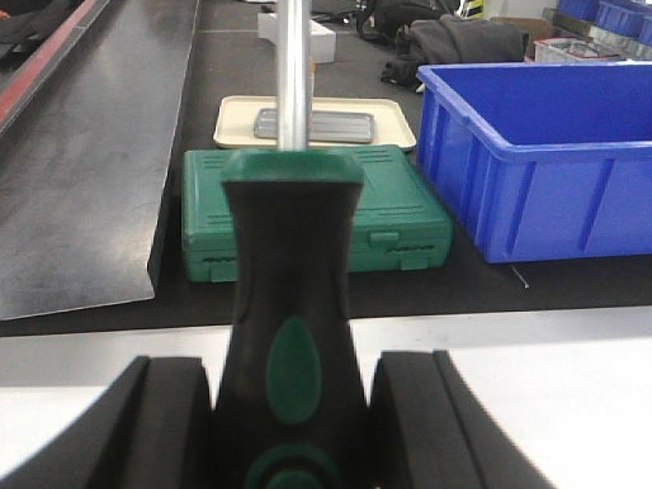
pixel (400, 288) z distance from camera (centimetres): 82
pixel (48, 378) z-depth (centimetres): 69
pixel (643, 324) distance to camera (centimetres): 83
